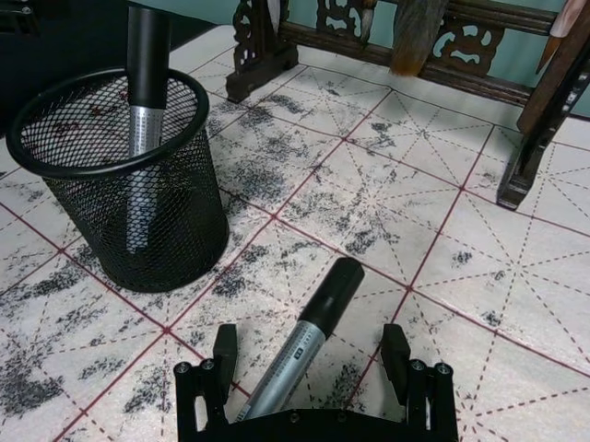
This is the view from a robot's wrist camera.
<question>Guess how far the spot at pixel (398,171) is from the lens. In millimetres, please. Leave out the unit.</question>
<answer>277</answer>
<question>Guess how far the spot at pixel (25,288) is from the lens. In millimetres, please. Leave out the unit.</question>
<answer>214</answer>
<question>Guess how far the spot at pixel (293,354) is from the lens. In millimetres, please. Leave out the unit.</question>
<answer>172</answer>
<question>Guess how far the spot at pixel (230,397) is from the lens. In millimetres, please. Leave out the unit.</question>
<answer>175</answer>
<question>Guess how far the spot at pixel (349,387) is from the lens. In millimetres, please. Leave out the unit.</question>
<answer>177</answer>
<question>Guess how far the spot at pixel (74,395) is from the lens. In millimetres, please. Leave out the unit.</question>
<answer>175</answer>
<question>Let me know the depth of the spot at pixel (321,183). In millimetres, please. Leave out the unit.</question>
<answer>269</answer>
